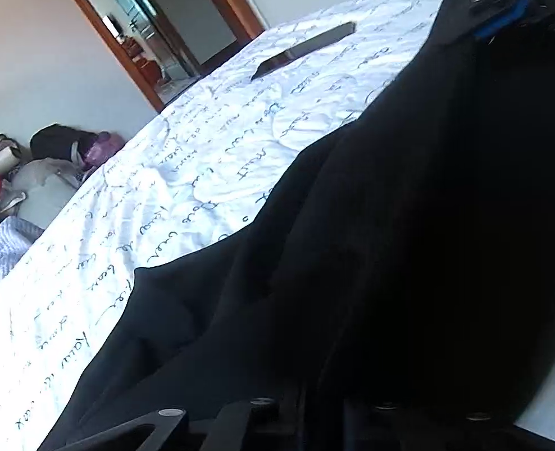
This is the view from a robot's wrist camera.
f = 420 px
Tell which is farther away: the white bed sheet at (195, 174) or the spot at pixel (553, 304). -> white bed sheet at (195, 174)
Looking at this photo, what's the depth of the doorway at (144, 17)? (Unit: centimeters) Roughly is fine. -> 358
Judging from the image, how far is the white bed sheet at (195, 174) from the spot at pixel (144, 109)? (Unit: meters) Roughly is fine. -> 2.30
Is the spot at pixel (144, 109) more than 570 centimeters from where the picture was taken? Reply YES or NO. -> NO
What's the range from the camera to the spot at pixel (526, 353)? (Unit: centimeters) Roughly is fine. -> 13
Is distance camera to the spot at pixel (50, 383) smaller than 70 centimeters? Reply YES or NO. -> YES
